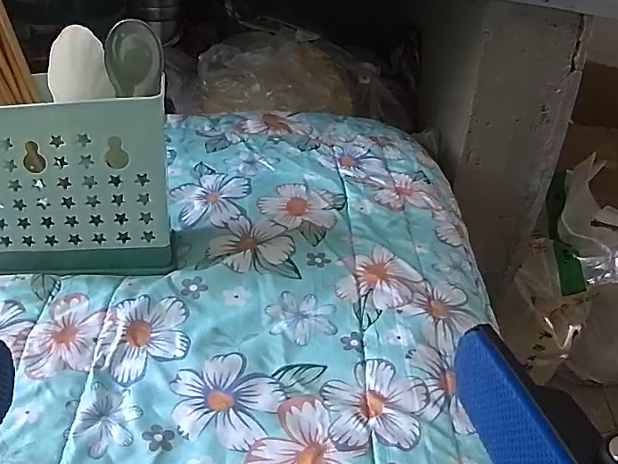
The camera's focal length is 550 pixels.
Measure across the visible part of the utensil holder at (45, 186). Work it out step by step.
Real span ≈ 15.0 cm
Edges: (35, 76), (47, 271)
Span in pixels = √((47 − 35)² + (271 − 76)²) = 195 px
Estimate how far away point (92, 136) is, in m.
0.355
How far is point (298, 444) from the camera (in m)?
0.279
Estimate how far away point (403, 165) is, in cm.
52.5
